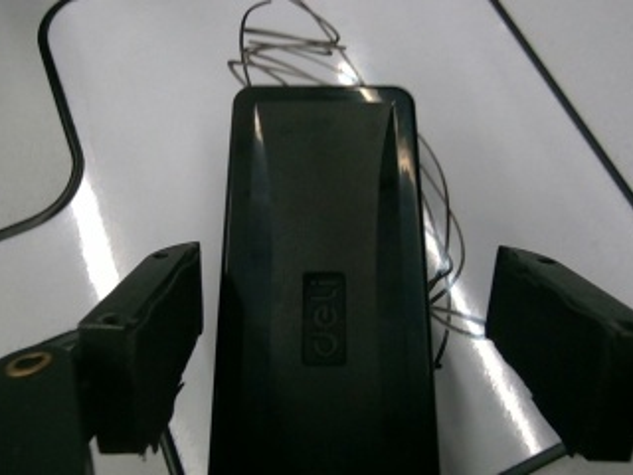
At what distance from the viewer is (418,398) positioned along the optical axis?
0.263 feet

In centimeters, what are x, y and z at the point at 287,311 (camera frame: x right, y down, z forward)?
(-0.6, 1.4, 8.4)

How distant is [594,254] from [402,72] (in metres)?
0.088

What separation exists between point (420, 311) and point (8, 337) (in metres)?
0.119

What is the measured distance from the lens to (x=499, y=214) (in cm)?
14.0

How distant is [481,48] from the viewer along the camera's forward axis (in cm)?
15.9

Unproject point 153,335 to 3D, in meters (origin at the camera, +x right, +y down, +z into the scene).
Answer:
(-0.026, 0.016, 0.068)

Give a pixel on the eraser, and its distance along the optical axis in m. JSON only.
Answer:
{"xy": [319, 198], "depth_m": 0.090}

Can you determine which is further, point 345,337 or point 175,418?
point 175,418

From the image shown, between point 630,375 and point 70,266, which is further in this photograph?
point 70,266

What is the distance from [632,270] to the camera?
137mm

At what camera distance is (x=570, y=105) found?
15.3 cm

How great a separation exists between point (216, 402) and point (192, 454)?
0.163 ft

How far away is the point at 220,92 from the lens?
15.0 cm

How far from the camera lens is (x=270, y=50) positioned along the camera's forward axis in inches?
6.13

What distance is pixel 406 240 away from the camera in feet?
0.290

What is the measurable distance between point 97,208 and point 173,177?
0.026 metres

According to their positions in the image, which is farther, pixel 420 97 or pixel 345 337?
pixel 420 97
